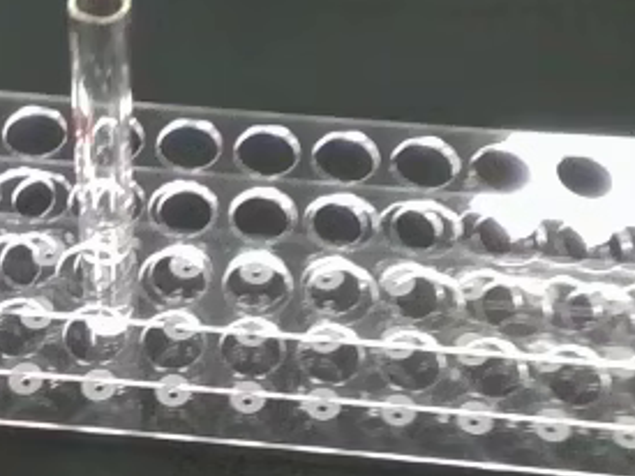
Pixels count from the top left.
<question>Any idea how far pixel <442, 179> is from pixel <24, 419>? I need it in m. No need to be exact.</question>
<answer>0.15 m</answer>
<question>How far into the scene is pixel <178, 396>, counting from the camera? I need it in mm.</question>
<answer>450 mm</answer>
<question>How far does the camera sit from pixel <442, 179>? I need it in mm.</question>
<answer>444 mm</answer>
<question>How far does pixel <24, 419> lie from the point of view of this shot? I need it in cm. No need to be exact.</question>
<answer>44 cm</answer>
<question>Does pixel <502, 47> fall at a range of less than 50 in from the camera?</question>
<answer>yep</answer>
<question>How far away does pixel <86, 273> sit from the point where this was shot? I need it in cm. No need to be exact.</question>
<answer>41 cm</answer>
